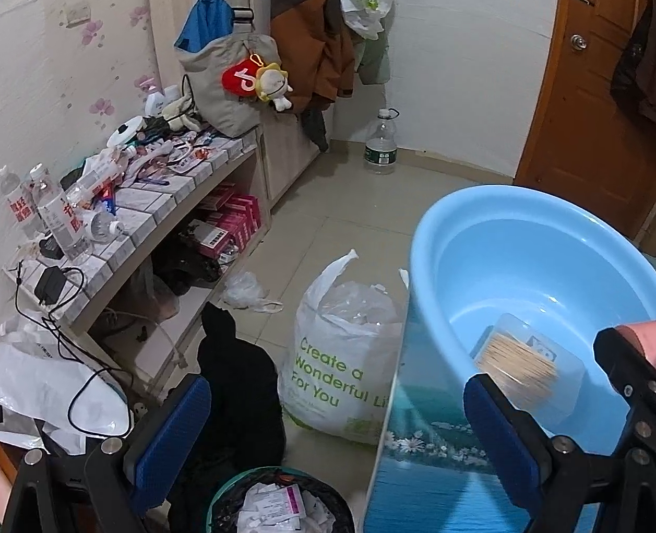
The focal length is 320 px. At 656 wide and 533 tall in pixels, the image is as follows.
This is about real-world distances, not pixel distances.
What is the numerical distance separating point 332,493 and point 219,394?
367 millimetres

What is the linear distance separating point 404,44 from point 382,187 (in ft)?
2.349

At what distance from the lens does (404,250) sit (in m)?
1.161

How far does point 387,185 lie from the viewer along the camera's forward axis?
147.1 centimetres

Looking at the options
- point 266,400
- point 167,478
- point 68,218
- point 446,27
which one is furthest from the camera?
point 446,27

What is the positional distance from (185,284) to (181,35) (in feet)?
2.509

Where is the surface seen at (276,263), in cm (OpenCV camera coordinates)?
(-17.8, -1.2, 111.2)

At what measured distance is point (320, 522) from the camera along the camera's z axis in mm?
426

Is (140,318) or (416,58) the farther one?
(416,58)

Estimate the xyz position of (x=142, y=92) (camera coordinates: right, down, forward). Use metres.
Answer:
(-0.651, -0.619, 0.870)

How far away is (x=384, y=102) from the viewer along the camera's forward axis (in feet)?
4.692

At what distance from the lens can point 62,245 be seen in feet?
1.546

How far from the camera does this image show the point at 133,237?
1.907 ft

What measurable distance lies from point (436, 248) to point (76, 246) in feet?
2.144

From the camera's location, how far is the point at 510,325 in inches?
9.97

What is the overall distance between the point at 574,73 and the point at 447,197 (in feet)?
4.857

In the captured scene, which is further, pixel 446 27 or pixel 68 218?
pixel 446 27

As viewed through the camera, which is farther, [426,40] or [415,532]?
[426,40]

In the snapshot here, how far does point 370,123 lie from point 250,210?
85.5cm

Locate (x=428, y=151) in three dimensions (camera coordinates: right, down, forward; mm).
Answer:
(514, -605, 1539)

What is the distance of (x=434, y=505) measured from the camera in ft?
0.522

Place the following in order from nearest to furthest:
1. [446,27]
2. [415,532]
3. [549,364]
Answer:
[415,532], [549,364], [446,27]

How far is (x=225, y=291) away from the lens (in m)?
0.979
